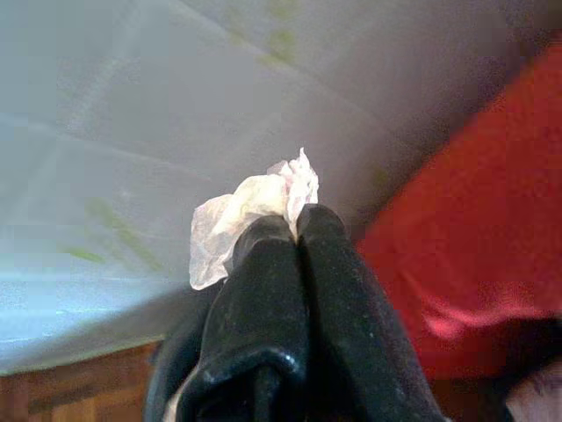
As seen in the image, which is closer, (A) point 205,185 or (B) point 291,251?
(B) point 291,251

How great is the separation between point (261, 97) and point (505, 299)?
0.637 ft

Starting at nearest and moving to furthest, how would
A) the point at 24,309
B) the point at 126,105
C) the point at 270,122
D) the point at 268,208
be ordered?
the point at 268,208 → the point at 126,105 → the point at 270,122 → the point at 24,309

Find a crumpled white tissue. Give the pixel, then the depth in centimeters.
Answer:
(247, 212), 10.2 centimeters

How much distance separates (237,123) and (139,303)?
40.5 cm

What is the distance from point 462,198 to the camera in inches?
7.77

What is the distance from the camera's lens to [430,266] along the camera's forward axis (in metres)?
0.246

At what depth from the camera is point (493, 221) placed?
189mm

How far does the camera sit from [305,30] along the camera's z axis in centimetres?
17.4

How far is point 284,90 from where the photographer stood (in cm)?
20.6

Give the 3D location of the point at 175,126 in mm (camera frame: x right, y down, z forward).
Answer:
(-62, -48, 206)

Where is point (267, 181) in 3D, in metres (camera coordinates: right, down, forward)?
(-0.004, -0.008, 0.106)

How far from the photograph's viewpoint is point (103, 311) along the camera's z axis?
51.8 centimetres

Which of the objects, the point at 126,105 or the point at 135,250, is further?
the point at 135,250

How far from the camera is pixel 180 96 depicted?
18.7 centimetres

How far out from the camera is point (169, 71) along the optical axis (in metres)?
0.171

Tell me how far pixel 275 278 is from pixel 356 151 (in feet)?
0.821

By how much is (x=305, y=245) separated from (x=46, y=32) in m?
0.139
